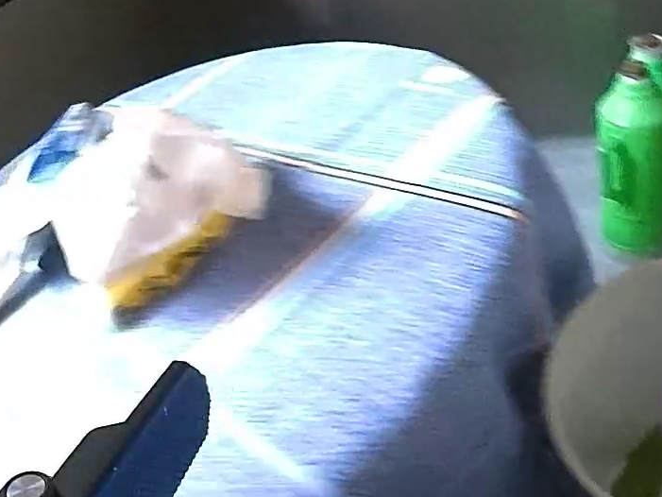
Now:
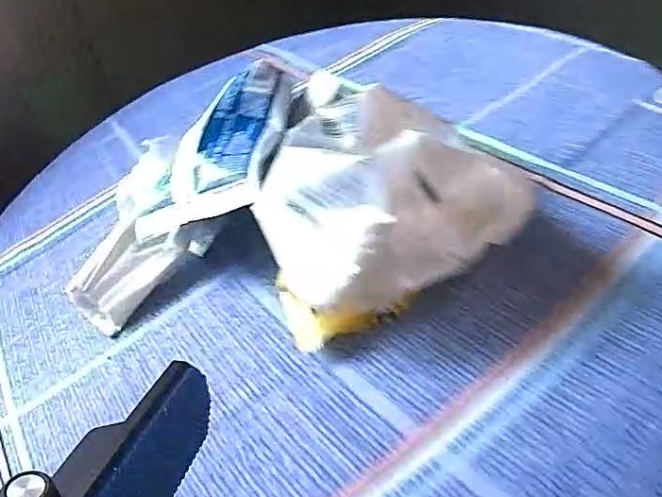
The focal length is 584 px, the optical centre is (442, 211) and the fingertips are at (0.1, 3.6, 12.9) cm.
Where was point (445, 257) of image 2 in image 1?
[178, 228]
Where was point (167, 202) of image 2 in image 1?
[7, 229]
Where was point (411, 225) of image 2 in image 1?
[149, 206]
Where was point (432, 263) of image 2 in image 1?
[168, 234]
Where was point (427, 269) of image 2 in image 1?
[165, 240]
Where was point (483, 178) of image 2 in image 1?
[206, 157]
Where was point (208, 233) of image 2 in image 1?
[38, 248]
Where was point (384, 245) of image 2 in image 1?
[127, 220]
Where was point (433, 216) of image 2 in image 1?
[165, 195]
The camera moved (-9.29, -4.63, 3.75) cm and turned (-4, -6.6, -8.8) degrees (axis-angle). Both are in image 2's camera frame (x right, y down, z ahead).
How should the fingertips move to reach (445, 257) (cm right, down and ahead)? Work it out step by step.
Match in image 1: (178, 228)
Lens distortion: too large to triangulate
Depth ≈ 22.1 cm
Right of the camera = (x - centre x) · depth / focal length = (445 - 442) · 22.1 / 584 = 0.1 cm
Down from the camera = (y - centre y) · depth / focal length = (257 - 211) · 22.1 / 584 = 1.7 cm
From the fingertips = (right, down, depth) - fingertips = (0.1, 1.7, 22.1) - (0.1, 3.6, 12.9) = (0.0, -1.9, 9.2) cm
Between the fingers? no
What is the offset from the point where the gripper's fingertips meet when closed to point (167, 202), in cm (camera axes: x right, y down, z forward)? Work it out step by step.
Match in image 1: (7, 229)
Lens distortion: too large to triangulate
Depth ≈ 28.4 cm
Right of the camera ≈ -14.5 cm
Down from the camera ≈ -0.5 cm
From the fingertips = (right, down, depth) - fingertips = (-14.5, -0.5, 28.4) - (0.1, 3.6, 12.9) = (-14.6, -4.1, 15.5) cm
Between the fingers? no
